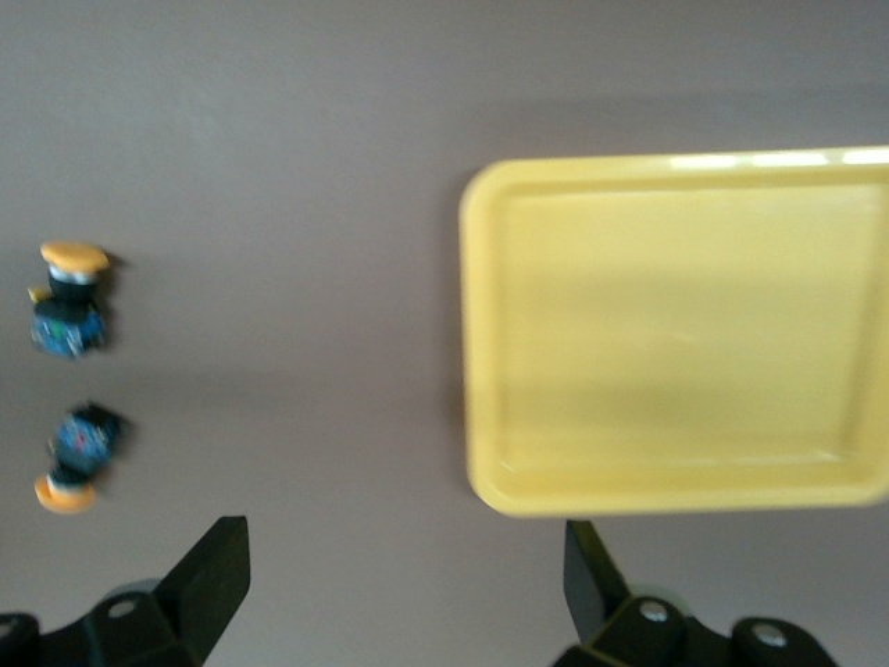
What is the two-direction offset between the gripper axis and the tray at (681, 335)? A rough figure will do. Tell me briefly. 19 centimetres right and 3 centimetres up, then it's aligned.
How far must the end effector move forward until its tips are level with the tray? A rough figure will do. Tell me briefly. 25 centimetres more.
